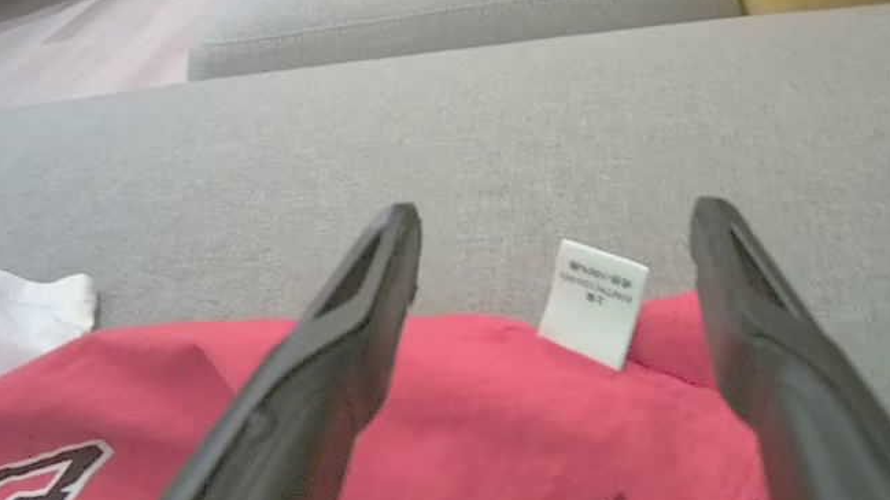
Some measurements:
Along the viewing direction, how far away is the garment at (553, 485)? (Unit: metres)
That's 0.176 m.
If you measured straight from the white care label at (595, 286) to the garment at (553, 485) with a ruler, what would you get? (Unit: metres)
~0.053 m
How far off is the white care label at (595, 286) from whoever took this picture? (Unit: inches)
Roughly 7.6 in from the viewpoint.
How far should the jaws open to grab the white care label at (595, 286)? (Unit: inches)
1.0 in wide.
